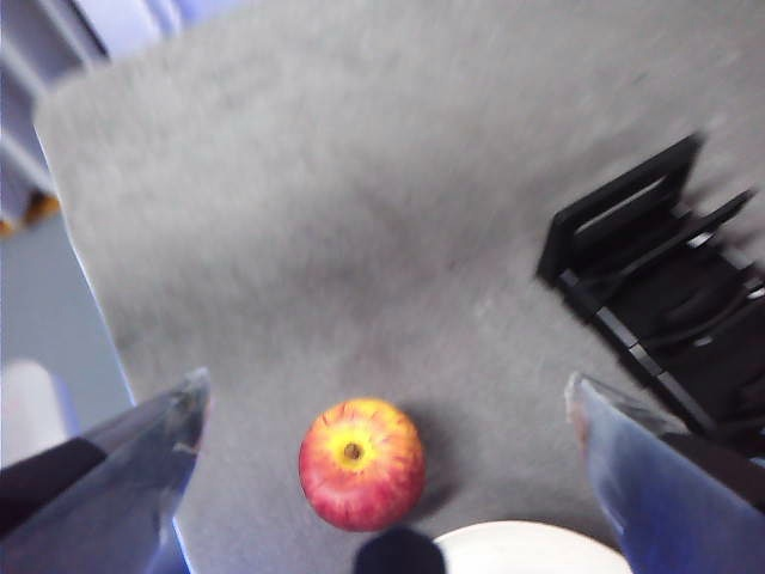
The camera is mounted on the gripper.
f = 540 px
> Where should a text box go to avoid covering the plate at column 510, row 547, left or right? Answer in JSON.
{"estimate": "left"}
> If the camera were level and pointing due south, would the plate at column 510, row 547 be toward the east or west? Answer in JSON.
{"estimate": "west"}
